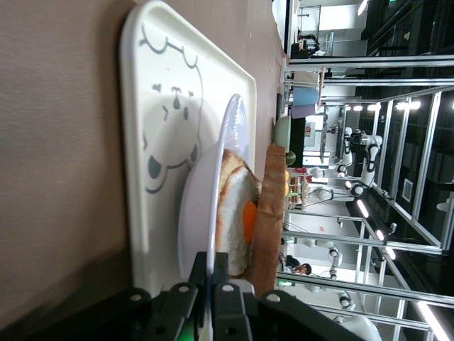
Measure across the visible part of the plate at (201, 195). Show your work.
Physical size ≈ 14.0 cm
Opposite edges: (182, 277), (242, 99)
Apparent size = sqrt((242 - 182)^2 + (277 - 99)^2) = 188 px
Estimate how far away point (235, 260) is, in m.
0.188
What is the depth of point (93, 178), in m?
0.128
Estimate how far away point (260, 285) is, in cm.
17.7
